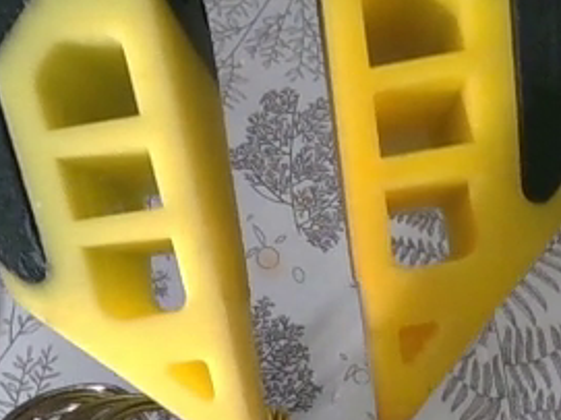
foreground pick, the point at (50, 3) vs the point at (348, 309)	the point at (50, 3)
camera-nearest of the point at (303, 90) and the point at (42, 282)	the point at (42, 282)
the point at (464, 261) depth value	97 mm
depth to the point at (559, 356)	307 mm
dist the point at (303, 90) to the point at (435, 38)	253 mm
the point at (435, 38) distance from viewpoint	100 mm
true distance the point at (50, 3) to the point at (348, 309)	232 mm
